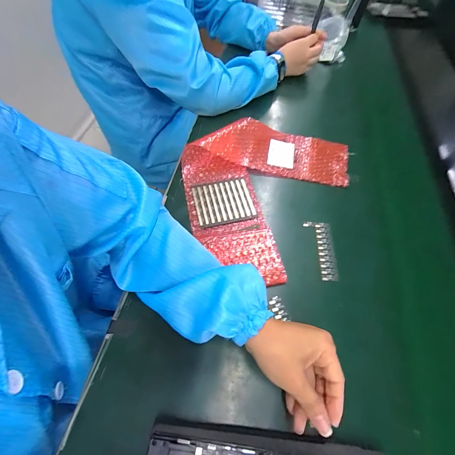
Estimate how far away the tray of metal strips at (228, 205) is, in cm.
41.6
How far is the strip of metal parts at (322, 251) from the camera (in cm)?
37.9
